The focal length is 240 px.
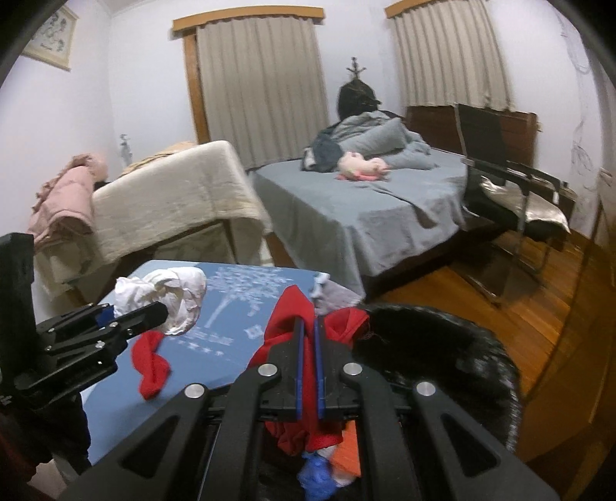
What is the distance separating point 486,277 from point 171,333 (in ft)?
4.612

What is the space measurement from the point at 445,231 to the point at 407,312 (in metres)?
0.944

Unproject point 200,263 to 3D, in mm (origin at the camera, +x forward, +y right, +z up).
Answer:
(567, -276, -3)

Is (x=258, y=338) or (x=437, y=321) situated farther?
(x=258, y=338)

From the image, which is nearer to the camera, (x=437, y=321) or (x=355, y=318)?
(x=355, y=318)

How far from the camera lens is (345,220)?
834 millimetres

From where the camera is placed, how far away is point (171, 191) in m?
0.675

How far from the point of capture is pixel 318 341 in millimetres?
102

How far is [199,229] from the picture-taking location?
86.71 inches

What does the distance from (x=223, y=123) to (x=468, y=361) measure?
2783 millimetres

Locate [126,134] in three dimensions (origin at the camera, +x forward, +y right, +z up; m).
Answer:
(1.726, -1.992, 1.408)

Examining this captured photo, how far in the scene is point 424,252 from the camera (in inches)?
41.08

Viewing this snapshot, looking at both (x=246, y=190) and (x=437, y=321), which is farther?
(x=246, y=190)

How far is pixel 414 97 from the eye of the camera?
219.0 cm

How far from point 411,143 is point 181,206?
5.099 ft

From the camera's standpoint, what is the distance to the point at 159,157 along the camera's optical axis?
2.429ft

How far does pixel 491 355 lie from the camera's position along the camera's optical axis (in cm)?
20.5

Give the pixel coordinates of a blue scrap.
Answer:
(316, 472)
